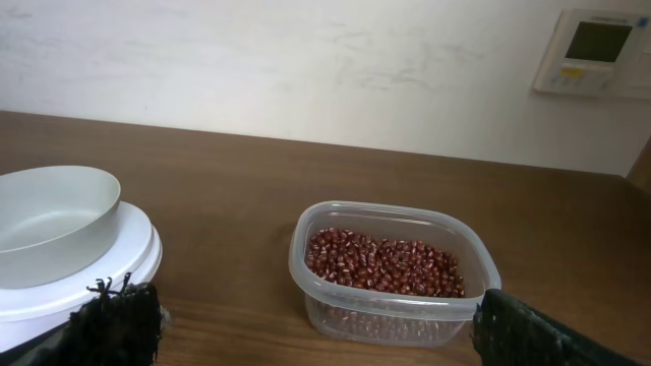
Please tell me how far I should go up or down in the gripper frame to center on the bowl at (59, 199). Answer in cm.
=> down: 7.1 centimetres
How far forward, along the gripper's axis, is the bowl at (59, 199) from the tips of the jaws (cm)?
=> ~19.9 centimetres
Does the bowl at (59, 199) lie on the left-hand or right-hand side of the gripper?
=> left
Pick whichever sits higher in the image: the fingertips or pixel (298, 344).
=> the fingertips
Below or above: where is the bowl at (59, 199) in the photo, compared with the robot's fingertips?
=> above
